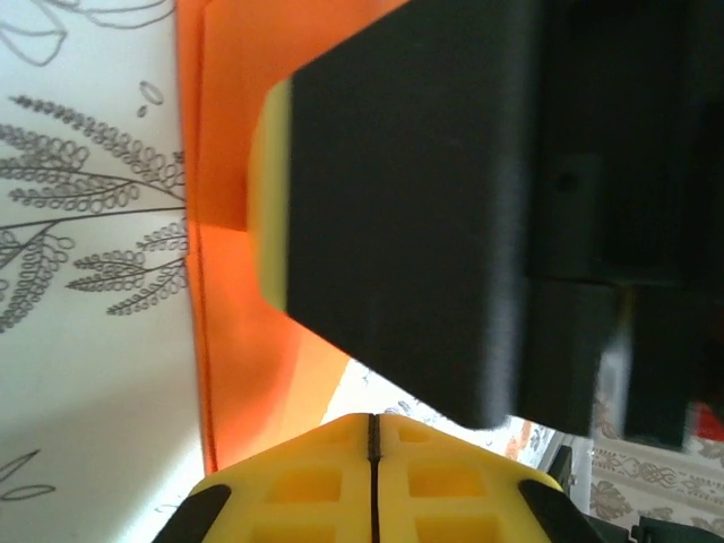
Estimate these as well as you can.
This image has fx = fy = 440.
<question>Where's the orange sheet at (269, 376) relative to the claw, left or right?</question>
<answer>Left</answer>
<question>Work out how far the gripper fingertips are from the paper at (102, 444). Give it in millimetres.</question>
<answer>52 millimetres</answer>
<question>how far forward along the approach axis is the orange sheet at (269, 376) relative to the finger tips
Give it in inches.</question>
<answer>0.7 inches</answer>
